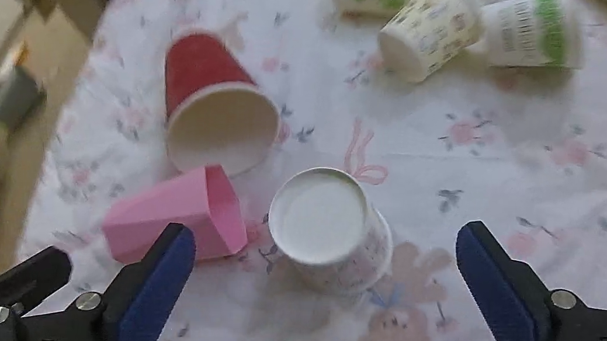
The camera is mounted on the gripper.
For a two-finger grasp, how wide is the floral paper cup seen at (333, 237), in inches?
2.0 in

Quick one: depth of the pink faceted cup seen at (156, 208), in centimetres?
21.6 cm

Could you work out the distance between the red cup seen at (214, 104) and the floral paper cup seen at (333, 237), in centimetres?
12.1 cm

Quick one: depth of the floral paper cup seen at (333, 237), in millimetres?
173 mm

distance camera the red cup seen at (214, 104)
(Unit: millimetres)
233 mm

